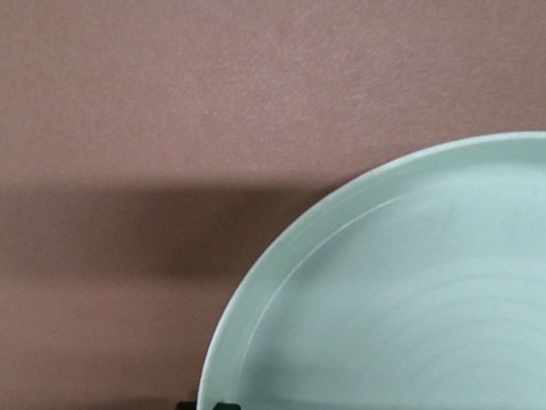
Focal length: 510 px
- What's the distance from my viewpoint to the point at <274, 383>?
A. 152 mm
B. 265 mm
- A.
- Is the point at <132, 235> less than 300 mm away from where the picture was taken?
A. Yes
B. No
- A.
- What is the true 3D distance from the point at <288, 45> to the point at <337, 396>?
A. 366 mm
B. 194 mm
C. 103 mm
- C.
